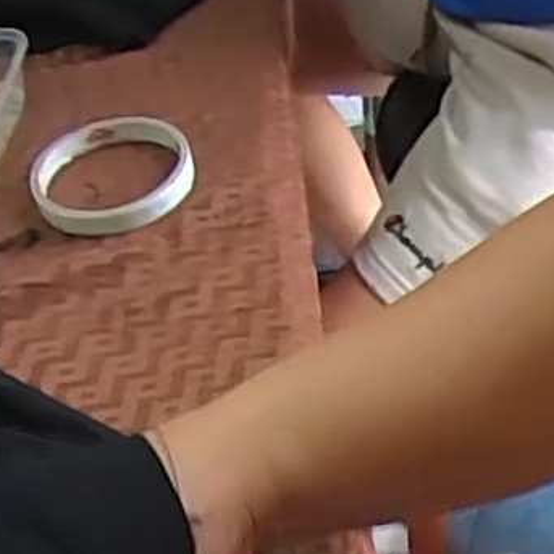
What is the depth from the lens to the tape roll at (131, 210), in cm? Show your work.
Edges: (28, 176), (196, 176)
Real size across the view ≈ 8.9 cm
Size in pixels = 196 − 28 = 168 px
Focal length ≈ 1000 px
Depth = focal length × real size ÷ size in pixels = 1000 × 8.9 ÷ 168 = 53.0 cm
